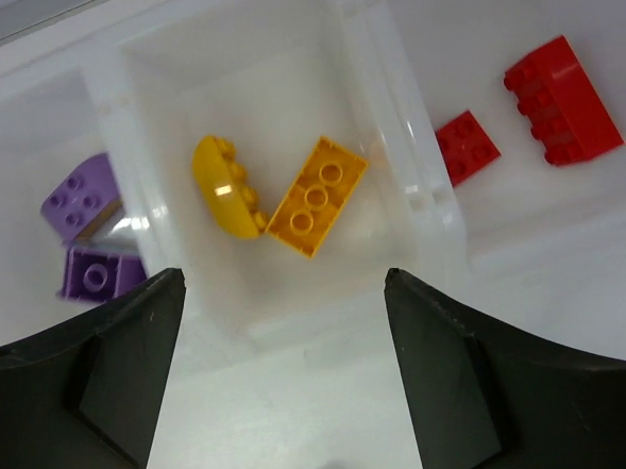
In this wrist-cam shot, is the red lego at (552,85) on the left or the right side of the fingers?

Right, judging by the image.

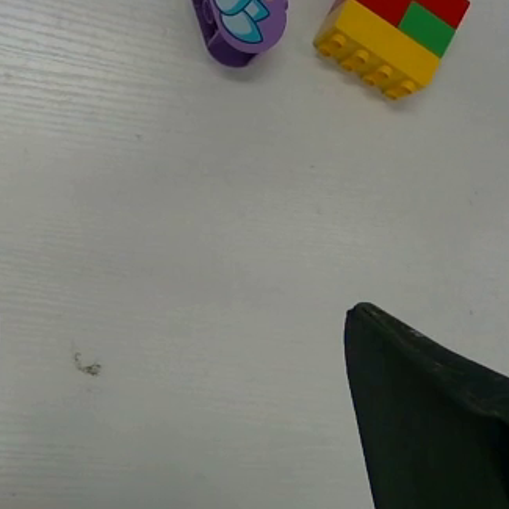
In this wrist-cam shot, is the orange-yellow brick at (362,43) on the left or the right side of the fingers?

Right, judging by the image.

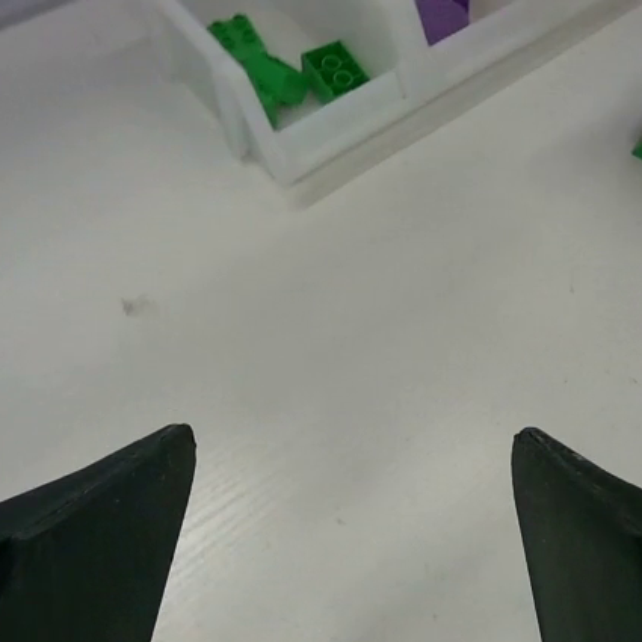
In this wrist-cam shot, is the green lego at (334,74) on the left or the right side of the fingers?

Left, judging by the image.

